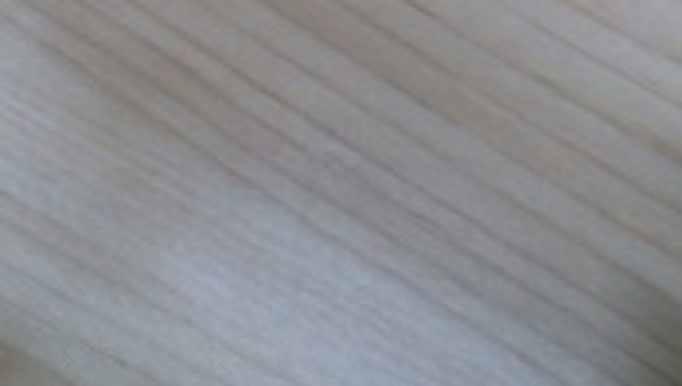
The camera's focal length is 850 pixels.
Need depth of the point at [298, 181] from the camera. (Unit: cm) 11.4 centimetres
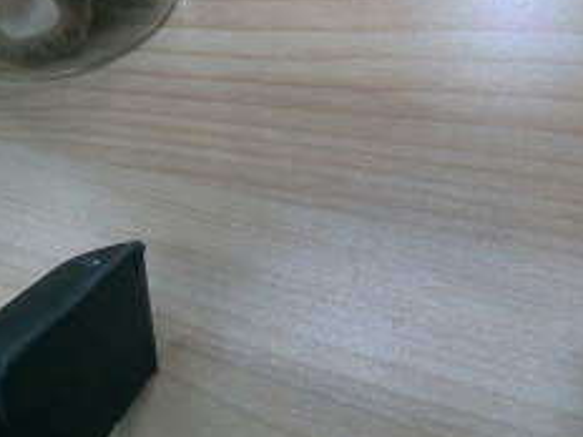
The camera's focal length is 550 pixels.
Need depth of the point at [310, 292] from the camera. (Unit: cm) 10.3 centimetres
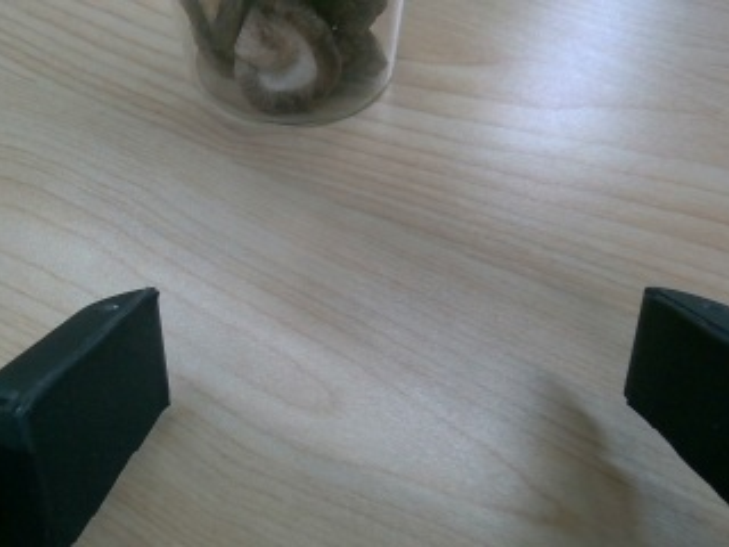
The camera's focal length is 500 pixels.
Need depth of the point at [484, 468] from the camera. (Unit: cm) 9.8 centimetres
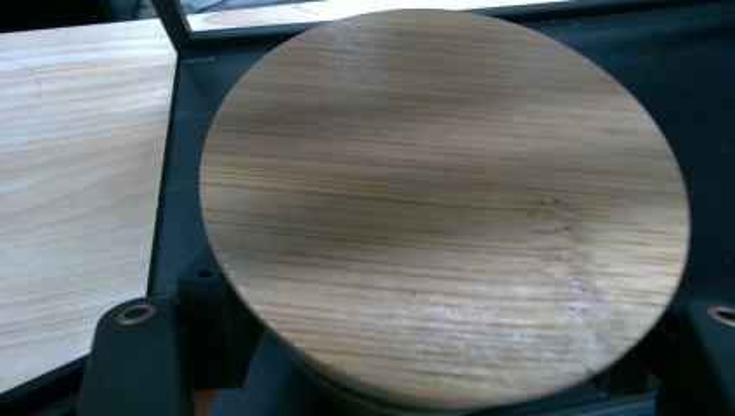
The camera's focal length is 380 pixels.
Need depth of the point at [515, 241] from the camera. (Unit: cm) 6.1 centimetres
